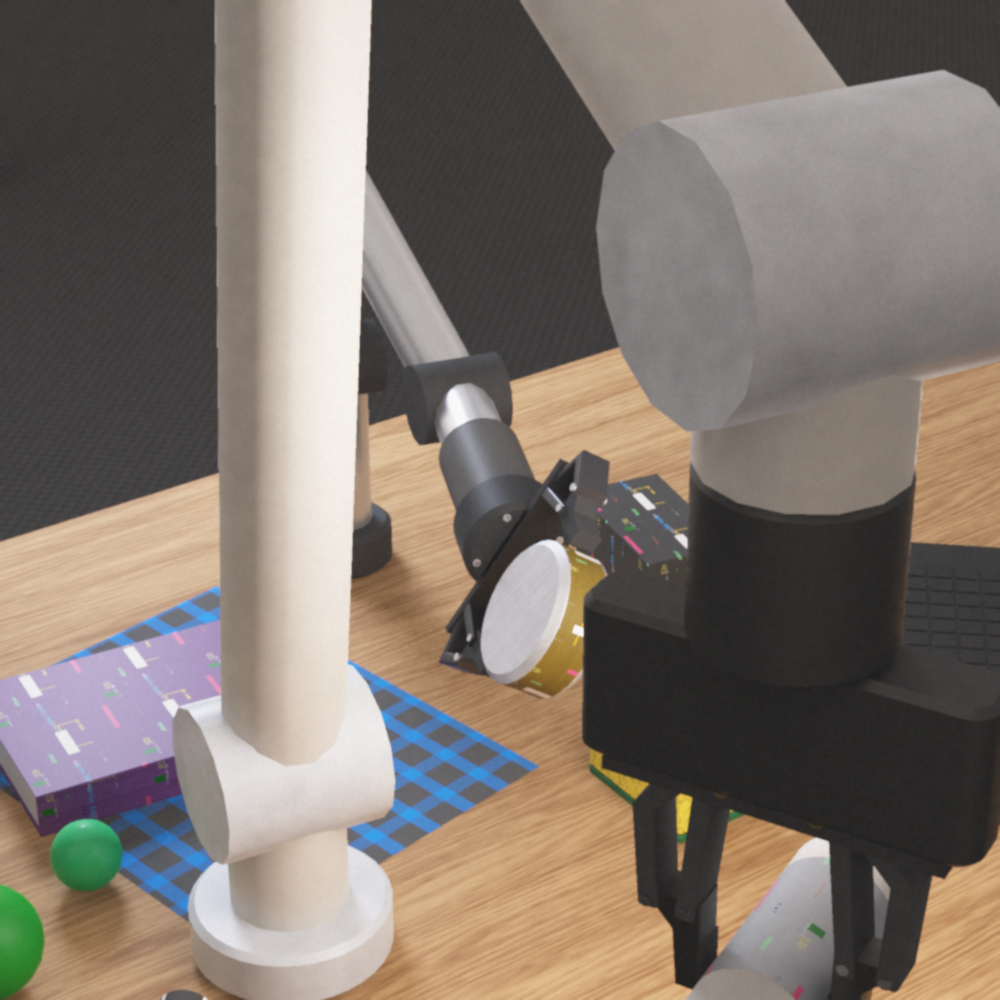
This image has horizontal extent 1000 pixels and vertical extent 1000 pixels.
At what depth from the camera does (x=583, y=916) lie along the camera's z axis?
136.6 cm

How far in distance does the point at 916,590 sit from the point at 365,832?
47.0 centimetres

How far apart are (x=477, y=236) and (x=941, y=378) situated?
2.271 metres

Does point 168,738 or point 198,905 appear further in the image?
point 168,738

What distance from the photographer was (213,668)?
60.93 inches

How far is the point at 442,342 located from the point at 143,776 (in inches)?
13.36

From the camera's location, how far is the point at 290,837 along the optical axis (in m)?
1.260

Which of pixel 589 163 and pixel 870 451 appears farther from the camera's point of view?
pixel 589 163

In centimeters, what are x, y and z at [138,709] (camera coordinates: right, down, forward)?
(-23.6, 13.7, 150.5)

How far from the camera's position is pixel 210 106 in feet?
15.868

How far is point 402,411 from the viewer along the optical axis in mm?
3580

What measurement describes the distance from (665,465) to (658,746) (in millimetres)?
1107

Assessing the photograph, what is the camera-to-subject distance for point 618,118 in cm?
69.3

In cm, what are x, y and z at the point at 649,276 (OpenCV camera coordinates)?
(4.3, -6.5, 66.7)

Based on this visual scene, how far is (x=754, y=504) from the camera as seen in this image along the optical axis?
68.2 cm

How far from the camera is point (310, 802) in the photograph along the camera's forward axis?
1248 millimetres

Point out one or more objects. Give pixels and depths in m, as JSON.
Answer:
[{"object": "ball", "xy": [86, 855], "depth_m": 1.363}]
